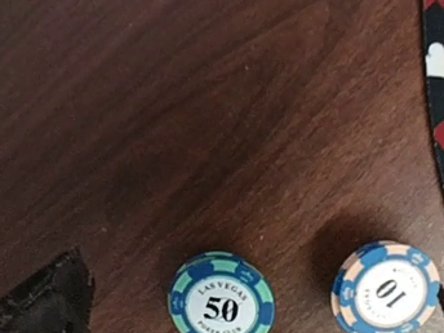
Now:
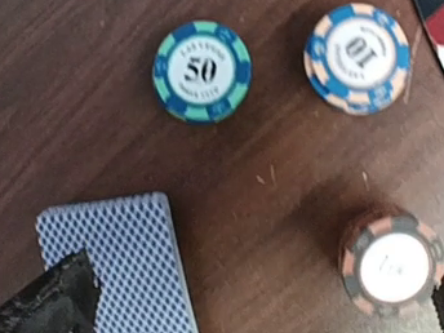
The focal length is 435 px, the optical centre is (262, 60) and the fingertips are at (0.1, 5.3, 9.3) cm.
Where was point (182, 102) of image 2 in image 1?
out of view
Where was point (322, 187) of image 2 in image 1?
out of view
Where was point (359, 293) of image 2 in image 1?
out of view
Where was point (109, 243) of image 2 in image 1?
out of view
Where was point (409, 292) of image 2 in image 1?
out of view
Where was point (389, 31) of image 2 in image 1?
[421, 270]
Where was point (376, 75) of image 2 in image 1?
[404, 314]
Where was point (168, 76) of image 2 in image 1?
[186, 313]
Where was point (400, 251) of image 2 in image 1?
out of view
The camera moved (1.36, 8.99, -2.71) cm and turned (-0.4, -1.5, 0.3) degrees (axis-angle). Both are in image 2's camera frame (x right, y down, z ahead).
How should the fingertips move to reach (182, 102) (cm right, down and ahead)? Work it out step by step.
Match in image 1: out of view, so can't triangulate
Depth by eye ≈ 17.3 cm
Right of the camera = (x - centre x) × depth / focal length = (182 - 262) × 17.3 / 435 = -3.2 cm
Down from the camera = (y - centre y) × depth / focal length = (102 - 60) × 17.3 / 435 = 1.7 cm
Offset = (right, down, depth) - fingertips = (-3.2, 1.7, 17.3) - (0.1, 5.3, 9.3) = (-3.3, -3.6, 8.0) cm
Is that point where the fingertips would close? no
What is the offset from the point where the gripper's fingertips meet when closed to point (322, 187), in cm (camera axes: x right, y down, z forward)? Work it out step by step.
Match in image 1: out of view, so can't triangulate
Depth by eye ≈ 18.0 cm
Right of the camera ≈ 2.6 cm
Down from the camera ≈ 5.4 cm
Offset = (right, down, depth) - fingertips = (2.6, 5.4, 18.0) - (0.1, 5.3, 9.3) = (2.5, 0.1, 8.7) cm
Is that point where the fingertips would close? no
